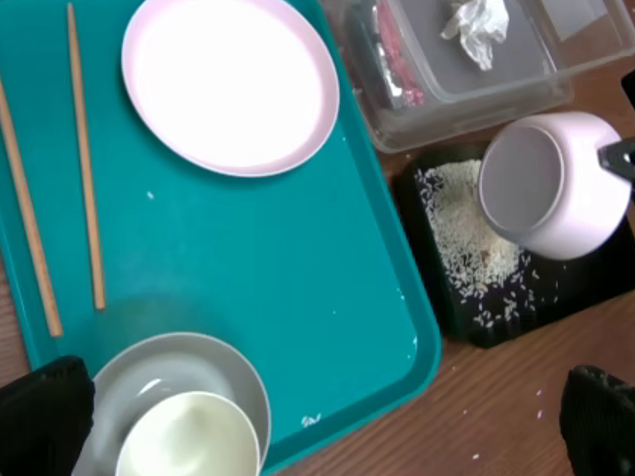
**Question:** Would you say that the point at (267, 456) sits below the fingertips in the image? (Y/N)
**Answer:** Y

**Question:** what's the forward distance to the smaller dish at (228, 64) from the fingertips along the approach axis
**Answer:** 37.1cm

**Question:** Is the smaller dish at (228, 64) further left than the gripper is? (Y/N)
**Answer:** Y

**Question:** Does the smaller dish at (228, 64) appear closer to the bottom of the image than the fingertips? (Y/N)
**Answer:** N

